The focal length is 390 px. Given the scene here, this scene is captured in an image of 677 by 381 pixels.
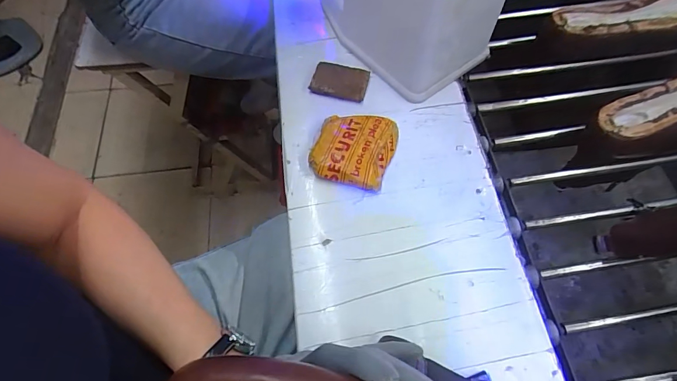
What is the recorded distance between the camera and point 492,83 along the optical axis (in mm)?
607

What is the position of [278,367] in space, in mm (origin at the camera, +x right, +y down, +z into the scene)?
(-30, 87, 192)

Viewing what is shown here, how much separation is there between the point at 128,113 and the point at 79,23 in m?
0.548

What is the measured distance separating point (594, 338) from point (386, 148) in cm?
40.5

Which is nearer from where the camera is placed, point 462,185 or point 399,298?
point 399,298

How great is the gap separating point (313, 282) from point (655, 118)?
44.1 centimetres

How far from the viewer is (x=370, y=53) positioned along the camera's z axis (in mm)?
500

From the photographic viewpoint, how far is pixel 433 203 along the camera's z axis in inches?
16.76

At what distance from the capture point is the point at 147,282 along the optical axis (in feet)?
0.978

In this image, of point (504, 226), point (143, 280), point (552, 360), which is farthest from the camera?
point (504, 226)

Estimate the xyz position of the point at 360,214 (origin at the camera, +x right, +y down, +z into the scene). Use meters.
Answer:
(0.024, 0.026, 0.422)

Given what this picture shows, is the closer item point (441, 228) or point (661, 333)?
point (441, 228)

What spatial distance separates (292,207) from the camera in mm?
427

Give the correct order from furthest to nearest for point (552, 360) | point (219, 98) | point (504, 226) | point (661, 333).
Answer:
point (219, 98)
point (661, 333)
point (504, 226)
point (552, 360)

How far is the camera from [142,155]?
1.705 meters

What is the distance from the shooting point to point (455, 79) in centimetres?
50.7

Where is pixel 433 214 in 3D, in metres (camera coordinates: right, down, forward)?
(0.103, 0.026, 0.420)

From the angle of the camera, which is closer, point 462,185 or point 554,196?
point 462,185

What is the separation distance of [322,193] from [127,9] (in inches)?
20.31

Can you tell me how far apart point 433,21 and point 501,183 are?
206 mm

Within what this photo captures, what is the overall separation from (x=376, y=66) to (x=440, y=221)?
21.9cm

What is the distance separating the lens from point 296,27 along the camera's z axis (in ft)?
1.820

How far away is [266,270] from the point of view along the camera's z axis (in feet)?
1.515
